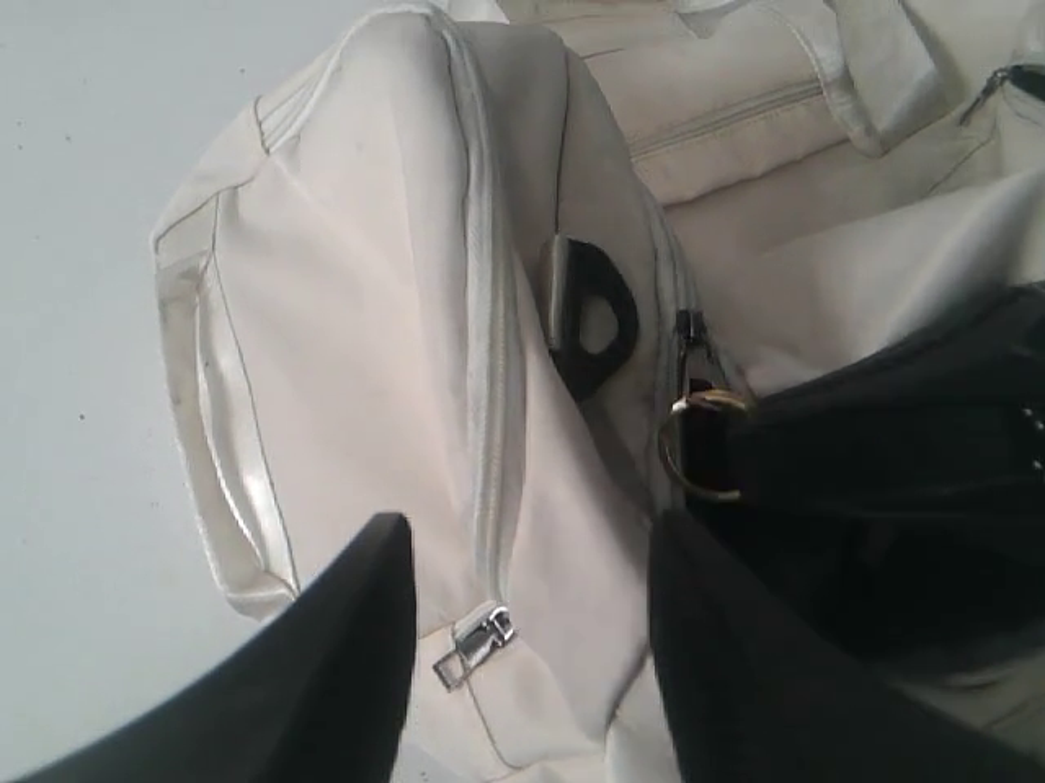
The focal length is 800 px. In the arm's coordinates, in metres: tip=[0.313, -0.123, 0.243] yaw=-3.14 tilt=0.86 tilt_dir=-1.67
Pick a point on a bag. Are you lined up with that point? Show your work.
Bag: pixel (389, 252)
Where the gripper would land if it went straight down: (461, 692)
Error right in the picture ≈ -0.034 m
Error up in the picture ≈ 0.135 m
Picture right, in the arm's axes = (cos(yaw), sin(yaw)) = (cos(-3.14), sin(-3.14)) = (-1.000, -0.002)
Picture up, in the arm's axes = (-sin(yaw), cos(yaw)) = (0.002, -1.000)
Move = error right * picture right + error up * picture up = -0.034 * (-1.000, -0.002) + 0.135 * (0.002, -1.000) = (0.034, -0.135) m
Target = tip + move = (0.313, -0.123) + (0.034, -0.135) = (0.347, -0.258) m
Length of the move = sqrt(0.034^2 + (-0.135)^2) = 0.139 m
Lined up (within 0.02 m)? 0.139 >= 0.02, so no
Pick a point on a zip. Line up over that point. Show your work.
Zip: pixel (712, 123)
Where the gripper would land if it went straight down: (461, 692)
Error right in the picture ≈ 0.119 m
Error up in the picture ≈ 0.276 m
Picture right, in the arm's axes = (cos(yaw), sin(yaw)) = (cos(-3.14), sin(-3.14)) = (-1.000, -0.002)
Picture up, in the arm's axes = (-sin(yaw), cos(yaw)) = (0.002, -1.000)
Move = error right * picture right + error up * picture up = 0.119 * (-1.000, -0.002) + 0.276 * (0.002, -1.000) = (-0.118, -0.276) m
Target = tip + move = (0.313, -0.123) + (-0.118, -0.276) = (0.195, -0.399) m
Length of the move = sqrt((-0.118)^2 + (-0.276)^2) = 0.300 m
Already lined up (within 0.02 m)? 0.300 >= 0.02, so no
